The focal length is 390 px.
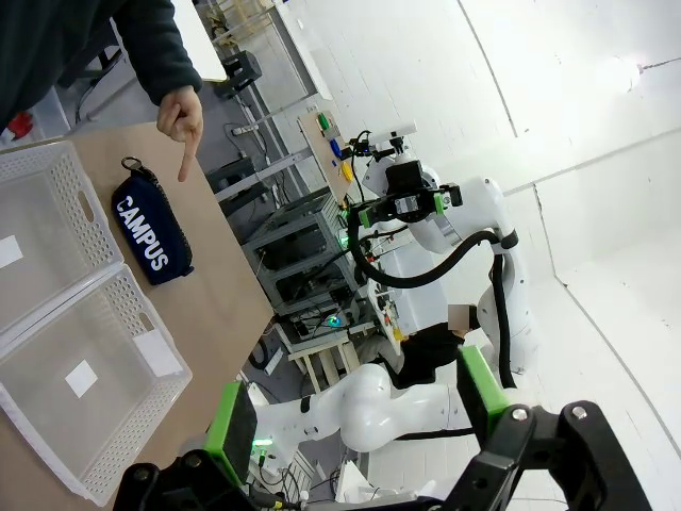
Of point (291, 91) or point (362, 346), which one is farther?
point (291, 91)

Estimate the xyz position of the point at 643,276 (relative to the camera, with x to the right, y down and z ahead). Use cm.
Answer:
(329.5, 16.0, 333.4)

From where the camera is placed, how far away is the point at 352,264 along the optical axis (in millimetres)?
2538

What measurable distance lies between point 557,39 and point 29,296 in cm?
467.1

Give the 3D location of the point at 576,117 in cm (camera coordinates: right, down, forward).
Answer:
(260.7, -161.1, 356.6)

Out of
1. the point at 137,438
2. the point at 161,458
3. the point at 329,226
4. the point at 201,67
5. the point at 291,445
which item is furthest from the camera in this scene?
the point at 329,226

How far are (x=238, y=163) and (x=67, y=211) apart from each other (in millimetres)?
2092

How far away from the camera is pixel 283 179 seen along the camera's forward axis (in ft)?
11.984

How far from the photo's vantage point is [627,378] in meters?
2.396

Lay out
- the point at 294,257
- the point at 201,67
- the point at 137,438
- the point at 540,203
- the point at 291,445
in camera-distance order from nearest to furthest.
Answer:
1. the point at 137,438
2. the point at 291,445
3. the point at 201,67
4. the point at 294,257
5. the point at 540,203

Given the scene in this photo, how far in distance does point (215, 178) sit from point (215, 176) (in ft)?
0.053

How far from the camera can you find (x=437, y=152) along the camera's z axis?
399.6 centimetres

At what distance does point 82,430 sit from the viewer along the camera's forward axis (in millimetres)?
407

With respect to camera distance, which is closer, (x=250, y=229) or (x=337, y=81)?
(x=250, y=229)

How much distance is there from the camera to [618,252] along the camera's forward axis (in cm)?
401.3

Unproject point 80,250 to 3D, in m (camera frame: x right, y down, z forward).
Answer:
(-0.415, -0.017, 0.512)

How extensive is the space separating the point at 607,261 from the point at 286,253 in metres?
3.909

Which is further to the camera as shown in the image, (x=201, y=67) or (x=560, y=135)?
(x=560, y=135)

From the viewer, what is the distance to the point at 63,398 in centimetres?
40.0

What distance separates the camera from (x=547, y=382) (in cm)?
291.6

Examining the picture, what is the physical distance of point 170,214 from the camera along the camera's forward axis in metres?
0.630

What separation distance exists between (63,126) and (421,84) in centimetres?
343.9

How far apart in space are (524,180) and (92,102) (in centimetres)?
410.2
